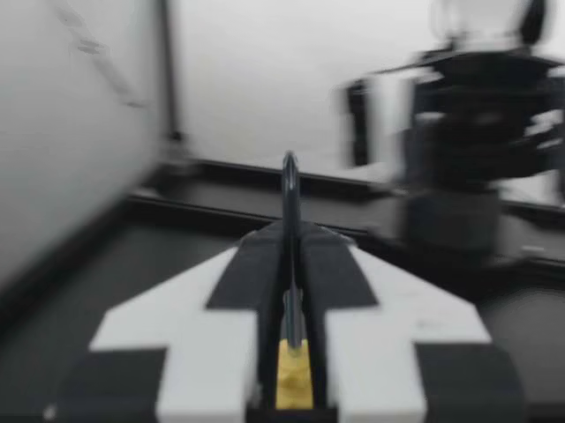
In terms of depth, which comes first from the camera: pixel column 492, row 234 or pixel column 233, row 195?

pixel column 492, row 234

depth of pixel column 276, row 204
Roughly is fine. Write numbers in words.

eighty centimetres

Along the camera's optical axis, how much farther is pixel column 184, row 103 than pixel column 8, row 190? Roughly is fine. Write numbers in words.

thirty-four centimetres

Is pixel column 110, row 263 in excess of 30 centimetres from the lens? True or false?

true

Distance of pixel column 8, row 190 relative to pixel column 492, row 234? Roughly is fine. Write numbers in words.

fifty-three centimetres

